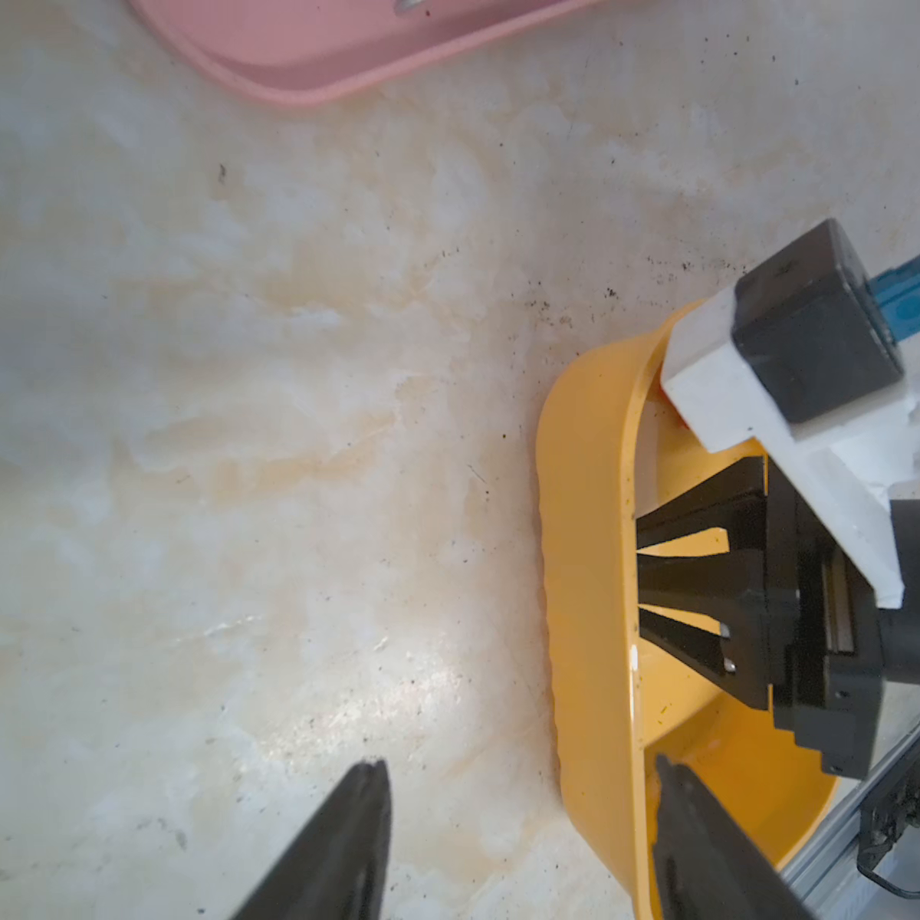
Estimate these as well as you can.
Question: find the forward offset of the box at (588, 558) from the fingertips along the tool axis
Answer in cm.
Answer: 8.3 centimeters

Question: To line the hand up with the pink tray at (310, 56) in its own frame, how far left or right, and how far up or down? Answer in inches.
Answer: Left 2.1 inches; up 4.8 inches

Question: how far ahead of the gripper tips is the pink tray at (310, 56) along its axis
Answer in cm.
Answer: 11.6 centimeters

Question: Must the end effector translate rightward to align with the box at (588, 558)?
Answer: Yes

